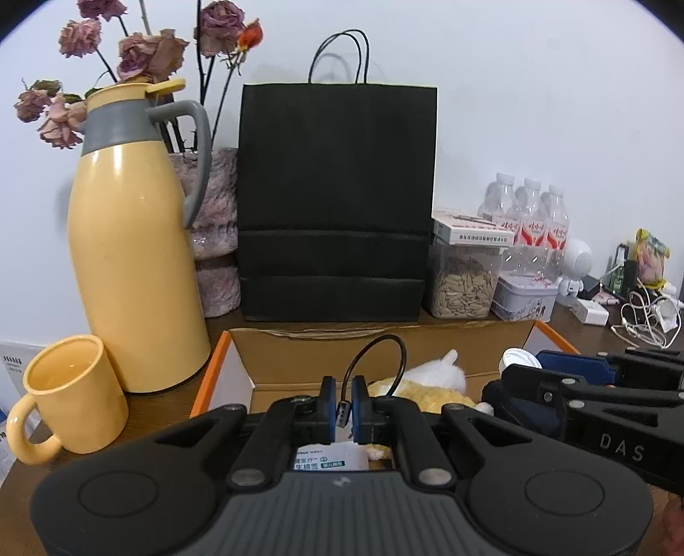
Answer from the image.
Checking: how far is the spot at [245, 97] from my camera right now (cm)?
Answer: 32.2
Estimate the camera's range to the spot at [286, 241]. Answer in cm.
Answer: 40.2
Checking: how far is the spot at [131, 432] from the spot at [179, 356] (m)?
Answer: 0.096
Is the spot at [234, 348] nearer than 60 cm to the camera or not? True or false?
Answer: true
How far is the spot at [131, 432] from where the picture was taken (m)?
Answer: 0.235
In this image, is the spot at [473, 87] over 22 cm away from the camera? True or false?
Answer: true
